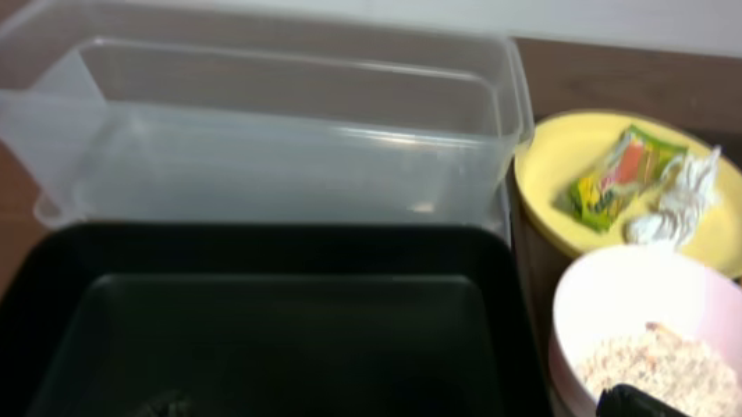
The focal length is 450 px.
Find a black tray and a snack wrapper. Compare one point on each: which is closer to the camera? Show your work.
Black tray: at (338, 335), depth ≈ 26.7 cm
Snack wrapper: at (641, 157), depth ≈ 37.4 cm
Comparison: 26.7 < 37.4
Closer: black tray
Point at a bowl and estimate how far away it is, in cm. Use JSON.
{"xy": [632, 285], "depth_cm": 27.5}
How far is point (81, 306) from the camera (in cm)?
27.0
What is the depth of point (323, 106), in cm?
37.2
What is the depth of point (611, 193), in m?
0.349
